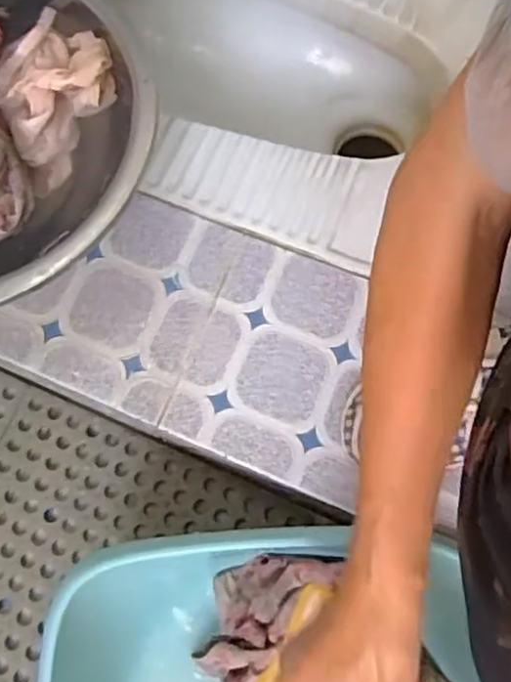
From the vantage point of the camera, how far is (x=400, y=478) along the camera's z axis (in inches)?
14.27

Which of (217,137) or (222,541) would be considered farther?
(217,137)

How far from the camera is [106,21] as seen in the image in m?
0.532

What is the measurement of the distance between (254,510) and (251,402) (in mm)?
124

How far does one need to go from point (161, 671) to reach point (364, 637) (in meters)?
0.271

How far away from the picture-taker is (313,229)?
1.923 feet

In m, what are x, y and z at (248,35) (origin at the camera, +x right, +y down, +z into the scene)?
(-0.009, -0.345, 0.729)

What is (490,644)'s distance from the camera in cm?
17.0

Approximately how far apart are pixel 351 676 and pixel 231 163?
0.412 meters

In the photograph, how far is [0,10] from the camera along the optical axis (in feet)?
1.809

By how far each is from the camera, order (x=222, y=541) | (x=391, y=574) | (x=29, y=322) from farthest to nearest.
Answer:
(x=29, y=322), (x=222, y=541), (x=391, y=574)

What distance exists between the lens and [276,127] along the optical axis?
766mm

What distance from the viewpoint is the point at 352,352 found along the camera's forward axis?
55.5 centimetres

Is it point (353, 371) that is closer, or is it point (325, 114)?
point (353, 371)

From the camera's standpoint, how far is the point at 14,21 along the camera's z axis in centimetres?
55.5

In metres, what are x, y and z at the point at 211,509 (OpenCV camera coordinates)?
(-0.041, 0.145, 0.617)

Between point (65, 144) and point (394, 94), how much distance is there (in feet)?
1.305

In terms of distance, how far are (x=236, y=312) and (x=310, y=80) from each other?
0.341m

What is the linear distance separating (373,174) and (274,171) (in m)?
0.091

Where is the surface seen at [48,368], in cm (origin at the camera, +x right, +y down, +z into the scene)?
(-16.9, 1.9, 54.7)

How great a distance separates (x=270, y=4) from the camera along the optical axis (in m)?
0.713

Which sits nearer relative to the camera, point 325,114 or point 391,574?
point 391,574

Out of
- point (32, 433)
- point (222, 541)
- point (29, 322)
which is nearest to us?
point (222, 541)
